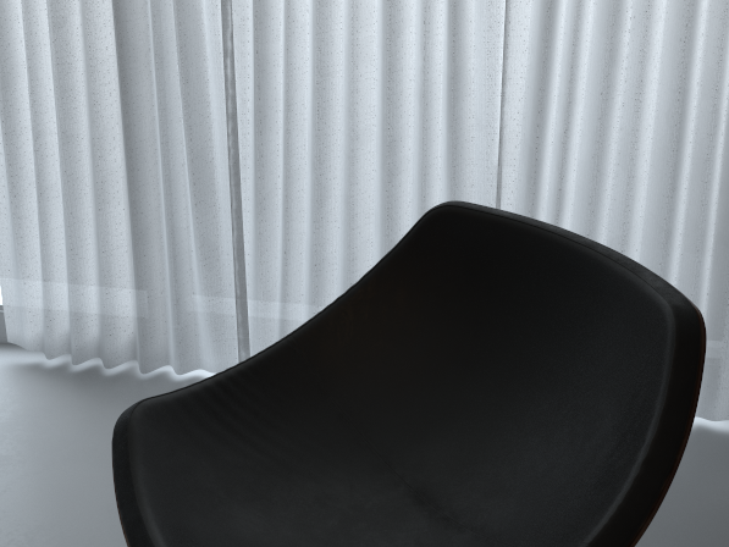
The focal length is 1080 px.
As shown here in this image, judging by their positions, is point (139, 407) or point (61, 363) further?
point (61, 363)

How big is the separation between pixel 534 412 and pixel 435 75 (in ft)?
2.83

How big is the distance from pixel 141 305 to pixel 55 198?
328mm

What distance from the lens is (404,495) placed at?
5.88 ft

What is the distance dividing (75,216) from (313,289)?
0.59 m

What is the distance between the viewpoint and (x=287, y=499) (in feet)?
5.83

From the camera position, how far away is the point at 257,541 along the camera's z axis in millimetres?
1684

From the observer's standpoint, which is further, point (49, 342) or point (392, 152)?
point (49, 342)

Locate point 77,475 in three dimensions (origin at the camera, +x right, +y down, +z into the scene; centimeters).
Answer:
(-60, 42, 238)

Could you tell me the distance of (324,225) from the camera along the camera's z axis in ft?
8.18

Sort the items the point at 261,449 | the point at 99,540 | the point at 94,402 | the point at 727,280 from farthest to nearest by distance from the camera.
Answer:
the point at 94,402
the point at 727,280
the point at 99,540
the point at 261,449

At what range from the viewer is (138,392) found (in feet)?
8.80

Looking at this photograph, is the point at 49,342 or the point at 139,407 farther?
the point at 49,342

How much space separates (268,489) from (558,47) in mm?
1105

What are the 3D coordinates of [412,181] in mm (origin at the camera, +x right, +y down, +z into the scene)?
(108, -210, 2448)

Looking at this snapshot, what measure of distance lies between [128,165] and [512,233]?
1.04 m

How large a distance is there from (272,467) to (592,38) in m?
1.11

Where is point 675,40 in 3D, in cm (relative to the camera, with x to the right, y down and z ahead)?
(64, -48, 215)

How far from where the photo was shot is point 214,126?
2.49 metres

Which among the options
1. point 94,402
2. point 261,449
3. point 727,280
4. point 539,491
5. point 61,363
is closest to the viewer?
point 539,491

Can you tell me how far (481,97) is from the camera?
2.31m

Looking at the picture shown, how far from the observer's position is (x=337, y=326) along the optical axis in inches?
76.6

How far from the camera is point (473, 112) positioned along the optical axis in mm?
2345
